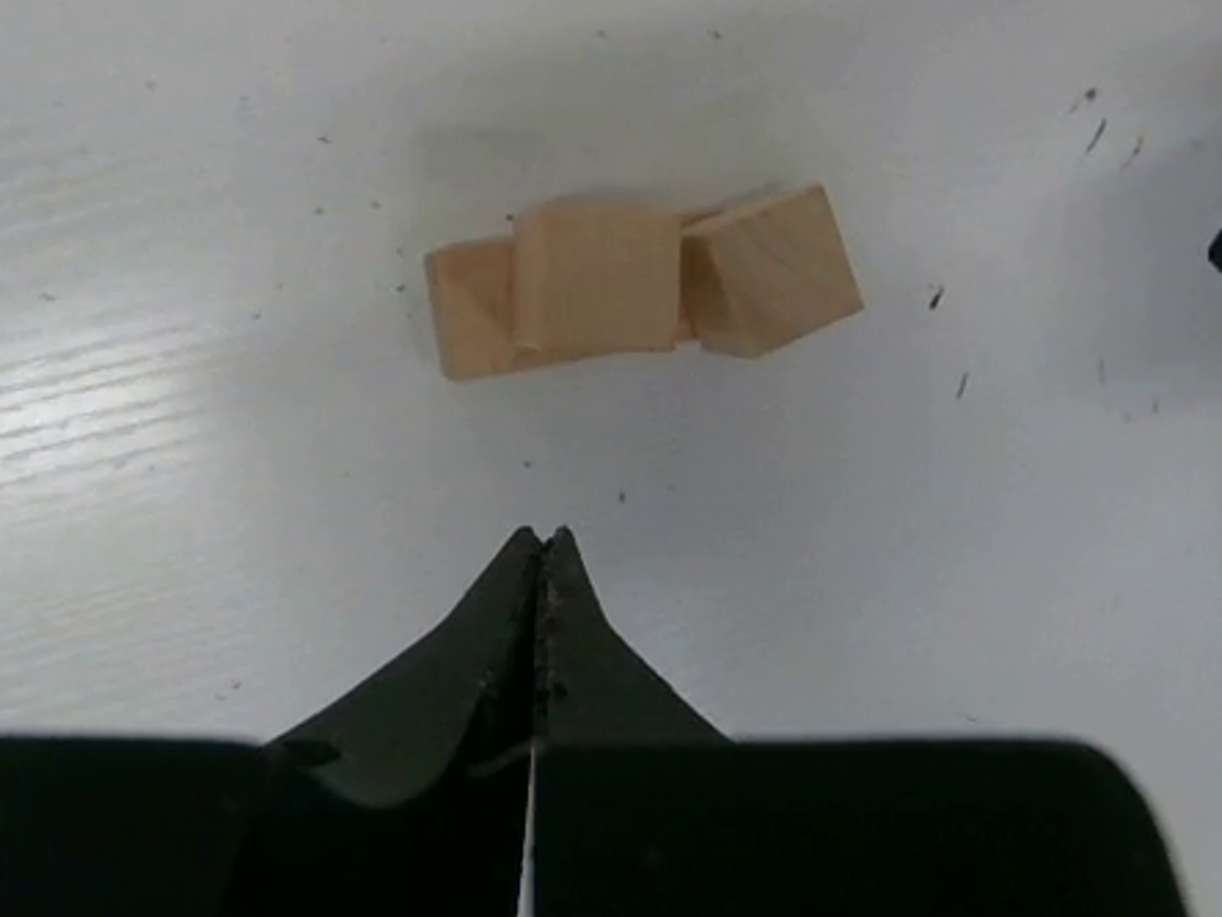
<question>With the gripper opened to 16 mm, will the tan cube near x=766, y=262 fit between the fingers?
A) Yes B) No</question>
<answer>B)</answer>
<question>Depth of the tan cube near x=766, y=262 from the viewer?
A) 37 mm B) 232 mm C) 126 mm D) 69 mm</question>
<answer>B)</answer>
